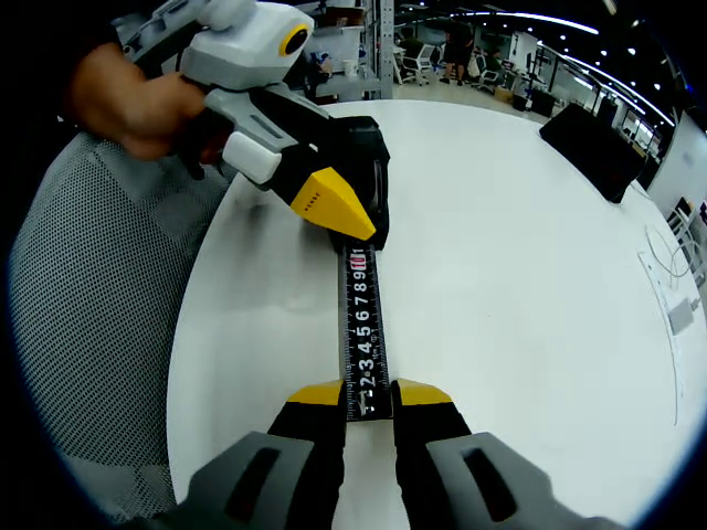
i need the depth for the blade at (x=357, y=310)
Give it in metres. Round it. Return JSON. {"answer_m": 0.13}
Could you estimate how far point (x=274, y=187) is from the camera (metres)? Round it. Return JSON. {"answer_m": 0.12}
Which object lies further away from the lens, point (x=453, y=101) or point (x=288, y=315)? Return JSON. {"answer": "point (x=453, y=101)"}
